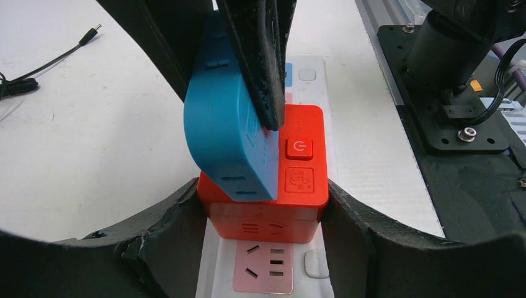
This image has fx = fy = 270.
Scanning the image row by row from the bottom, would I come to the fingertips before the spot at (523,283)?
no
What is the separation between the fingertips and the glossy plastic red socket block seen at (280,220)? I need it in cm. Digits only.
2.6
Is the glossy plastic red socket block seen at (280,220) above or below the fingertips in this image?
below
